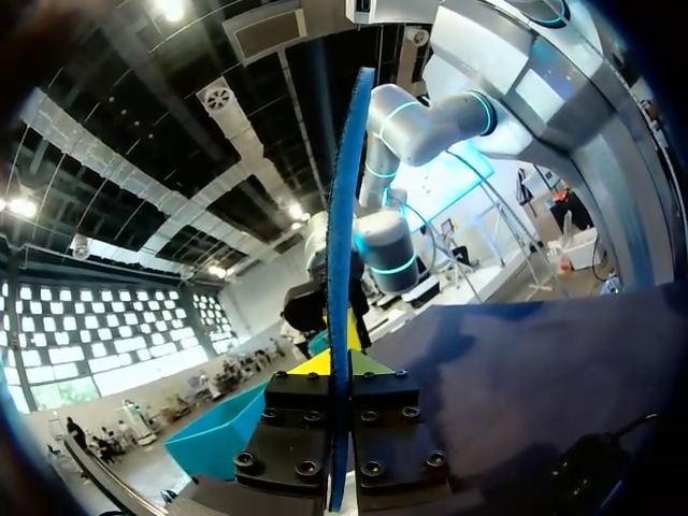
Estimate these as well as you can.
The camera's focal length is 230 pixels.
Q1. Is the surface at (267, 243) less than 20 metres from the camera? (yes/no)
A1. Yes

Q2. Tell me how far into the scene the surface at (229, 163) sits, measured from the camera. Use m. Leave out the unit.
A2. 5.01

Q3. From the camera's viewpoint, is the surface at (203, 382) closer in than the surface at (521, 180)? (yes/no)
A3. No

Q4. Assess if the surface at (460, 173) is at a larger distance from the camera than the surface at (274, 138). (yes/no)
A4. No

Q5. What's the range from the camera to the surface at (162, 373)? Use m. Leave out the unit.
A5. 4.92

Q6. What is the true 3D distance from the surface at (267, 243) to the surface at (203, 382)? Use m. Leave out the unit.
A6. 5.63

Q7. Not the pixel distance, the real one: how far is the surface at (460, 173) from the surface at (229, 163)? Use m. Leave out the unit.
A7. 5.47

